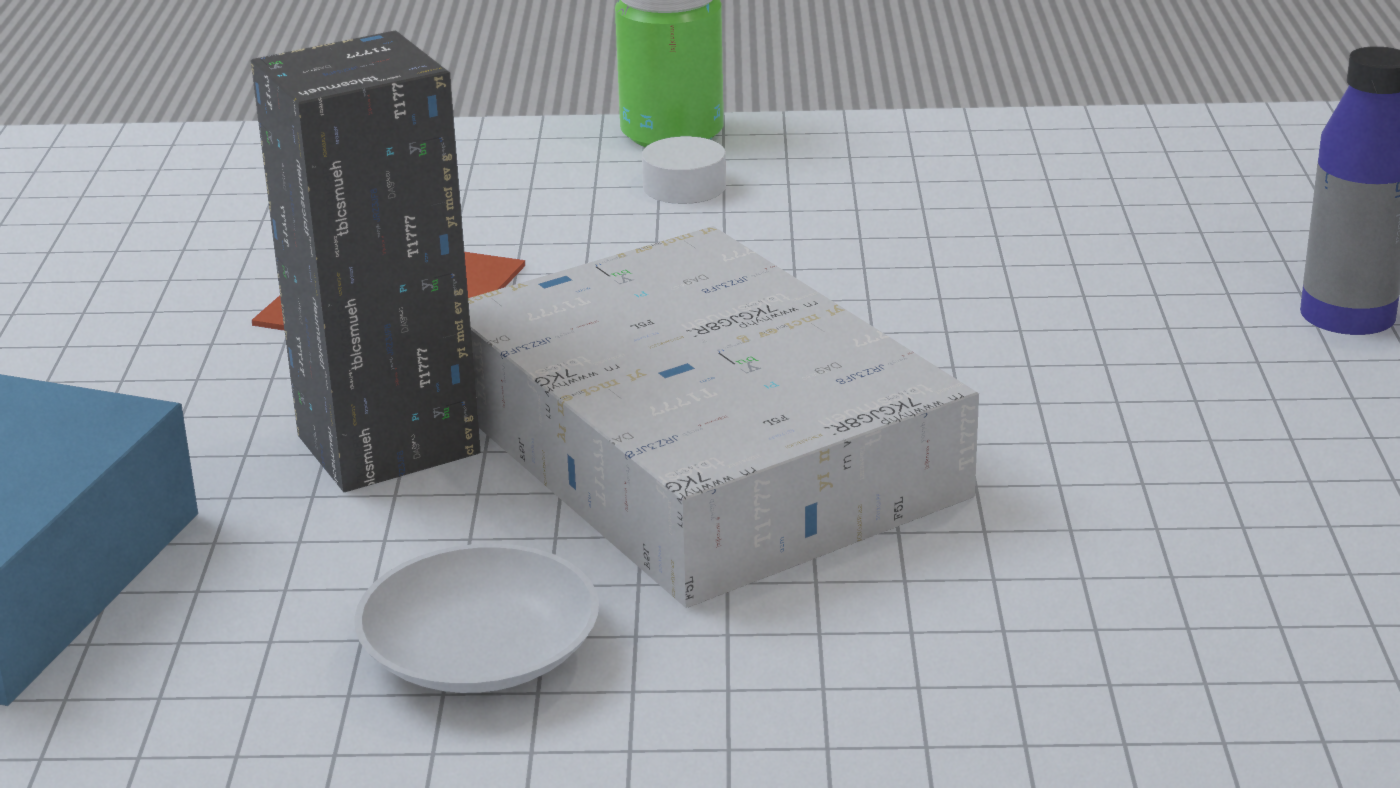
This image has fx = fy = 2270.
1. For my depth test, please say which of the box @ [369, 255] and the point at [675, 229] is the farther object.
the point at [675, 229]
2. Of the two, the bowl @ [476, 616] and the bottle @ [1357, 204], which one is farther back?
the bottle
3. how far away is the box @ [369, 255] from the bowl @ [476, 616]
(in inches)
roughly 6.6 in
